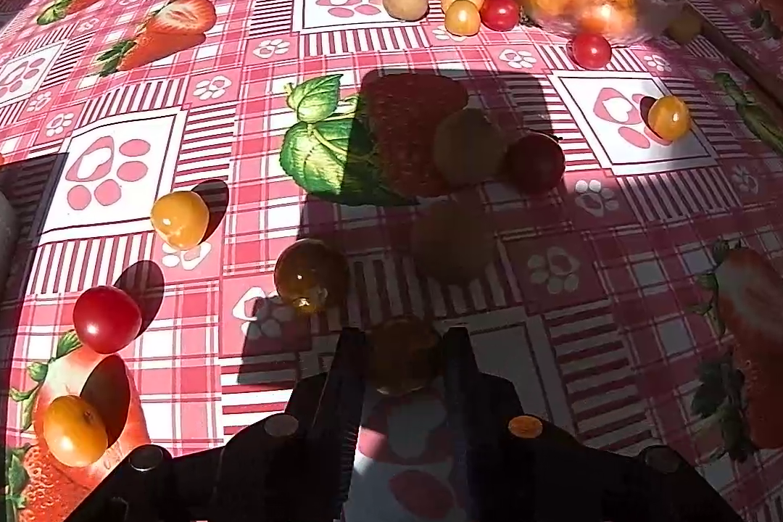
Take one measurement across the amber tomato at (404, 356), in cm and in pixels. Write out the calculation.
Real size ≈ 2.1 cm
Opposite edges: (402, 316), (406, 393)
Size in the image = √((406 - 402)² + (393 - 316)²) = 77 px
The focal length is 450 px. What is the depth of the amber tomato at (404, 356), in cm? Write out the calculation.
Distance from the camera = focal length × real size / size in the image = 450 × 2.1 / 77 = 12.3 cm
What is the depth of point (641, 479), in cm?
6.2
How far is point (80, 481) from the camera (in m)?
0.095
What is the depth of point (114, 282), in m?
0.137
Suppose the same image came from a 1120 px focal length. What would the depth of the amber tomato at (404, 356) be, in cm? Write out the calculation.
Distance from the camera = focal length × real size / size in the image = 1120 × 2.1 / 77 = 30.5 cm
